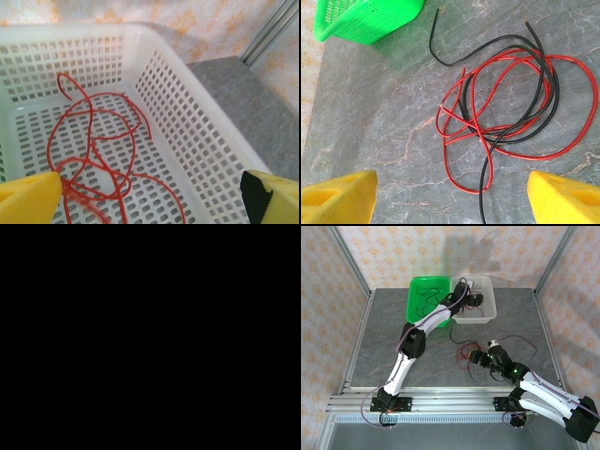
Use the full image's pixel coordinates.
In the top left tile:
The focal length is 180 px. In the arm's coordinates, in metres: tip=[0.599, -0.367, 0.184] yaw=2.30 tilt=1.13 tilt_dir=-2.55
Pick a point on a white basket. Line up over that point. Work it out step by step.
White basket: at (187, 140)
Where the gripper would land: (114, 220)
Error right in the image: about 0.082 m
Error up in the image: about 0.092 m
Image right, in the arm's axes = (cos(yaw), sin(yaw)) = (cos(2.30), sin(2.30)) = (-0.666, 0.746)
Image up, in the arm's axes = (-sin(yaw), cos(yaw)) = (-0.746, -0.666)
Move = error right * image right + error up * image up = 0.082 * (-0.666, 0.746) + 0.092 * (-0.746, -0.666) = (-0.123, 0.000) m
New position = tip + move = (0.599, -0.367) + (-0.123, 0.000) = (0.476, -0.367) m
Distance to move = sqrt((-0.123)^2 + 0.000^2) = 0.123 m
Already lined up (within 0.02 m)? 0.123 >= 0.02, so no
